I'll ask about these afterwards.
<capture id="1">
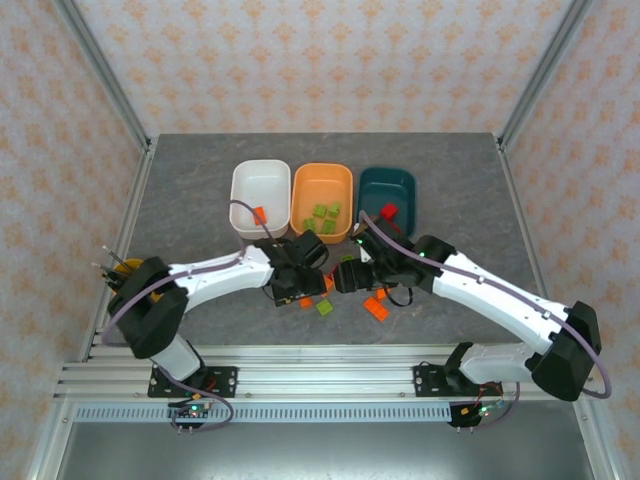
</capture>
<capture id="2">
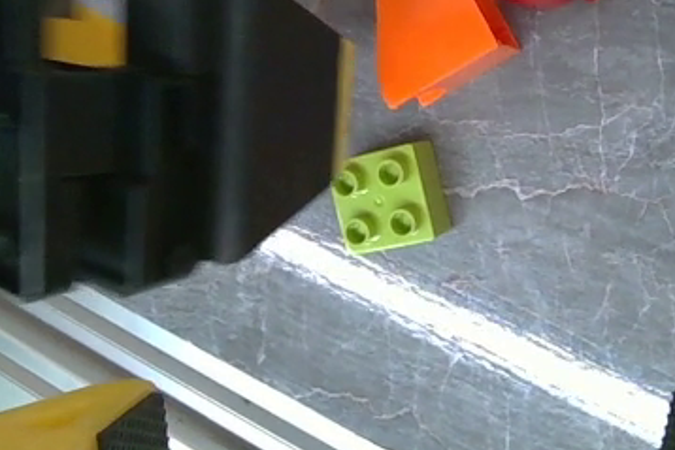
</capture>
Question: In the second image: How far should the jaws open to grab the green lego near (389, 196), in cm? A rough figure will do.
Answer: About 4 cm

